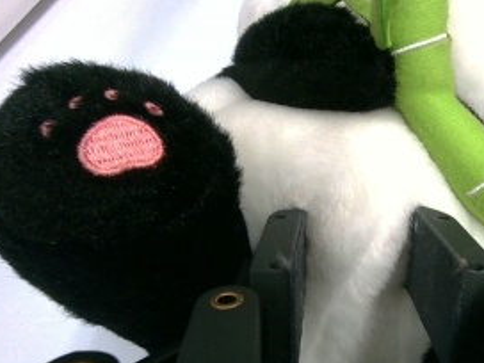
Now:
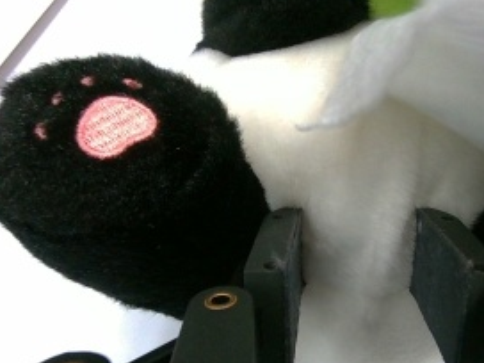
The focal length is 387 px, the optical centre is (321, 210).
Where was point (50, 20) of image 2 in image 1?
out of view
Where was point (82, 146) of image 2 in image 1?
moved
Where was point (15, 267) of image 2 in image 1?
hidden
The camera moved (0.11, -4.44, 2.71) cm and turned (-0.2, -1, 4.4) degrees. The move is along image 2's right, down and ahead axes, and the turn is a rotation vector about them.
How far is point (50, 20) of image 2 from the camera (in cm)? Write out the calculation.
Same point in image 1: out of view, so can't triangulate
Estimated depth ≈ 24.2 cm
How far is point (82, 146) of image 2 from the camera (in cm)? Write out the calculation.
Same point in image 1: it moved, so can't triangulate
Estimated depth ≈ 6.8 cm
